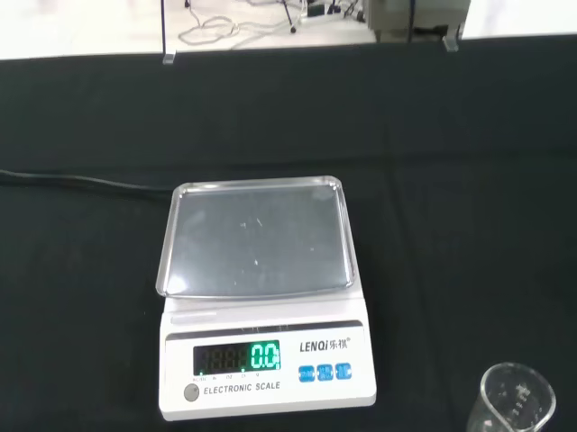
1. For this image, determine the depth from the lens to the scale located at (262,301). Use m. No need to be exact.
About 0.51 metres
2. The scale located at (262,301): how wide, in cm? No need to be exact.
About 18 centimetres
